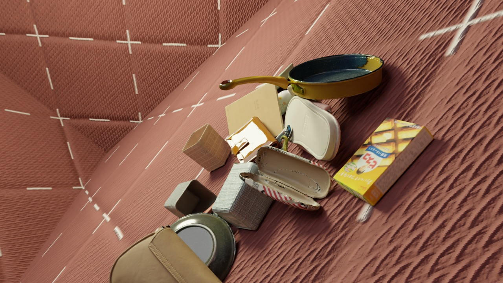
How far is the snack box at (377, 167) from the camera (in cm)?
56.6
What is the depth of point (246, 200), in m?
0.70
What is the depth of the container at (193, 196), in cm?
94.4
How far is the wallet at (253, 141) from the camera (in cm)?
91.9
